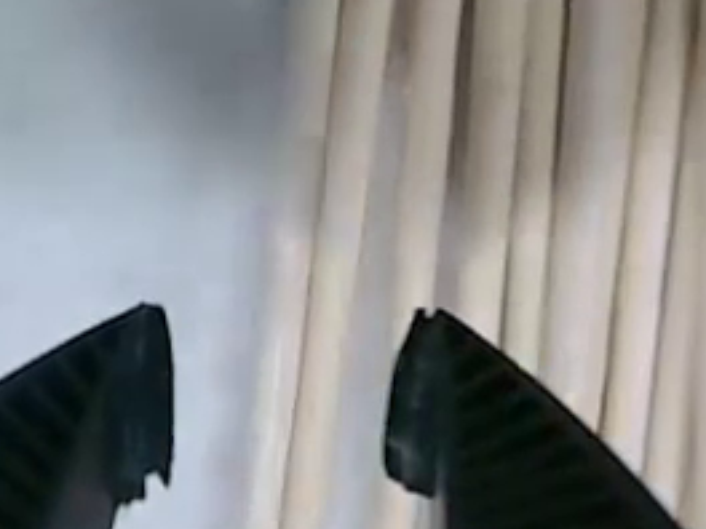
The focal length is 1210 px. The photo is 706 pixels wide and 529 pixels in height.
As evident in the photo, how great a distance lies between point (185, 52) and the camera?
168 millimetres

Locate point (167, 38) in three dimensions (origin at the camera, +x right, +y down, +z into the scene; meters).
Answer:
(-0.026, -0.031, 0.166)

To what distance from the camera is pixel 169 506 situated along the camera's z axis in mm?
206

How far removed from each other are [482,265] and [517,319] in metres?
0.01

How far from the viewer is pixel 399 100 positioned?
0.18m

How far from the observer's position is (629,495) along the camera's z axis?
0.354 ft

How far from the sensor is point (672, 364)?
0.21 meters

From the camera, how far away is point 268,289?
191 mm

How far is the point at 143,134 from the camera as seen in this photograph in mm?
172

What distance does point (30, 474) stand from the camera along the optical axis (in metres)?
0.10

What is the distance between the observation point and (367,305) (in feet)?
0.64

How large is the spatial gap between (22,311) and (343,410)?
5.5 cm

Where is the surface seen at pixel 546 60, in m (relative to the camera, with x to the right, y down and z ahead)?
(0.028, -0.030, 0.182)

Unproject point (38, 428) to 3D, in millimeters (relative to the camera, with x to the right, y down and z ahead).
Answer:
(-28, 15, 110)

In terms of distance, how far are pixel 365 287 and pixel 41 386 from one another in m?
0.08
